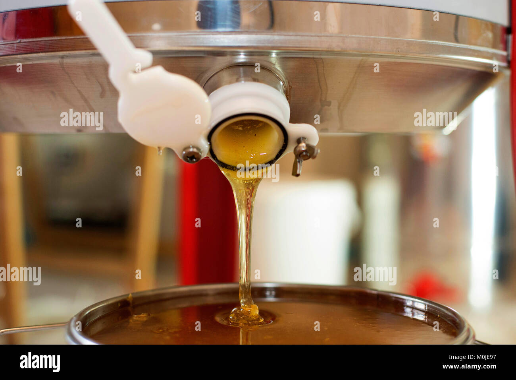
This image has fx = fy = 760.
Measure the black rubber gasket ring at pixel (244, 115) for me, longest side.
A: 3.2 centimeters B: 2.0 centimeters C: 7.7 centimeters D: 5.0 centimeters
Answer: D
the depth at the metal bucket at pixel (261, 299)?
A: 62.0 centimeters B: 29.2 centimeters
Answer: A
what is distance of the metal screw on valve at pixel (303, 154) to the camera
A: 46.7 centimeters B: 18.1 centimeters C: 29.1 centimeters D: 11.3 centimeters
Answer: A
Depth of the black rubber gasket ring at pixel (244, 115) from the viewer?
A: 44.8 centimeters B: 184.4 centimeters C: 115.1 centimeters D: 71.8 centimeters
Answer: A
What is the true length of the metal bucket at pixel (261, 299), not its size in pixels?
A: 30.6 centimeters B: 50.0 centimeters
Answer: A
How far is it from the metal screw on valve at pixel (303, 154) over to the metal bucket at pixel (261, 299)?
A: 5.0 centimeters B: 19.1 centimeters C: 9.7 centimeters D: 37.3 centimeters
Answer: B
